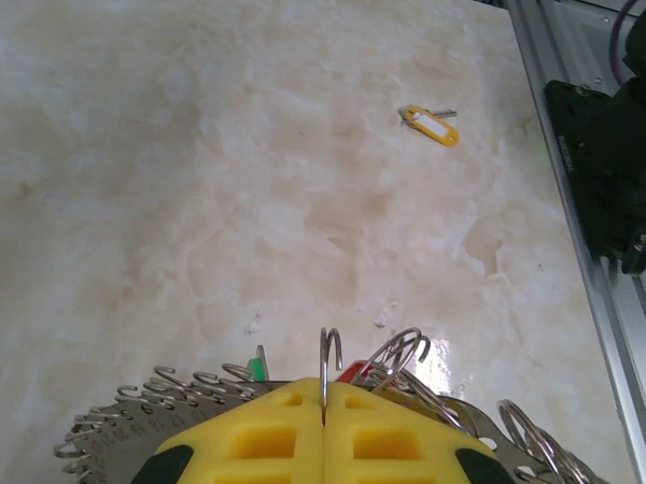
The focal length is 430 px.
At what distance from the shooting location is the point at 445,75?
0.39 m

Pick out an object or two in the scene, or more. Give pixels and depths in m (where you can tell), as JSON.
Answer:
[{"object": "yellow tag", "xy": [431, 126], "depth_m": 0.344}, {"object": "green tag", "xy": [258, 368]}, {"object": "red tag", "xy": [355, 370]}]

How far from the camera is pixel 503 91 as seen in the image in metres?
0.40

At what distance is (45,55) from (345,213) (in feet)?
0.80

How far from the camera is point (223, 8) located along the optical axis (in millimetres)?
381

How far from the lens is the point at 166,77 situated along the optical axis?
31.6 centimetres

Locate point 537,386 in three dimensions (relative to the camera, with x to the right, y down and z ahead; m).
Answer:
(0.123, 0.083, 0.240)

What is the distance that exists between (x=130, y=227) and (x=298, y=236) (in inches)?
3.85

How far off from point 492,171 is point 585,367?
0.16 m

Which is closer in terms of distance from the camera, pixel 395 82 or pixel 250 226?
pixel 250 226

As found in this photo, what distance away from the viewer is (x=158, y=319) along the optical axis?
21.7cm

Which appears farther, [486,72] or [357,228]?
[486,72]

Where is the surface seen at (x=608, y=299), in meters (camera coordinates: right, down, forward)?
(0.196, 0.039, 0.287)

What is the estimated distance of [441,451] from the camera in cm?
6.3

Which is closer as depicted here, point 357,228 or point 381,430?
point 381,430

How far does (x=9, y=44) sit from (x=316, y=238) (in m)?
0.26

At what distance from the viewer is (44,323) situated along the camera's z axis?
20.4 cm

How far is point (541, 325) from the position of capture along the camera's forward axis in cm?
26.4
